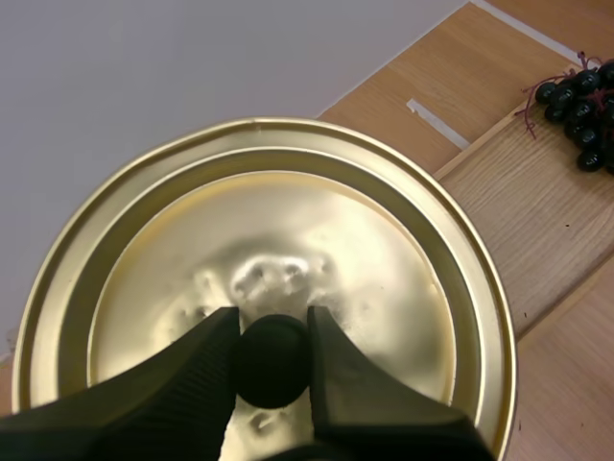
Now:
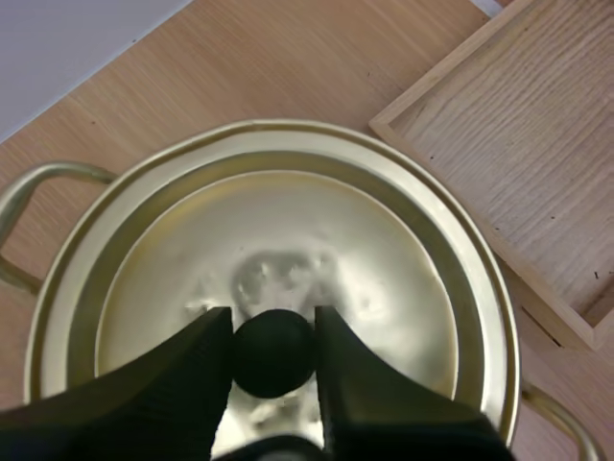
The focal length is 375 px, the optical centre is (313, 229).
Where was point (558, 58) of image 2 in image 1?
[504, 176]
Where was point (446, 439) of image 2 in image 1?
on the gripper
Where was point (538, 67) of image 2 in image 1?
[490, 182]
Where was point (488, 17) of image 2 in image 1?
[461, 150]
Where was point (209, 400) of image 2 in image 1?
on the gripper
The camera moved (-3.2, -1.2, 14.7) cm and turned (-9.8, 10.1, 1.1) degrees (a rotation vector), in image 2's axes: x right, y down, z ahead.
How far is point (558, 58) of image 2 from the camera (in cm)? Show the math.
Same point in image 1: (504, 176)
Lens distortion: small
Corrected for the turn = (504, 176) rotated by (9.8, -10.1, -1.1) degrees = (431, 111)
Shift in x = 431 − 558 = -127 px
Pixels from centre = 431 − 313 = 118 px
Depth = (focal length × move right − pixels from centre × move ahead) / shift = (375 × (-3.2) − 118 × 14.7) / (-127) = (-1200 − 1734.6) / (-127) = -2934.6 / (-127) = 23.1 cm
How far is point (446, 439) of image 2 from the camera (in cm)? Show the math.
Same point in image 1: it moves with the camera, so can't triangulate
Depth ≈ 4.7 cm
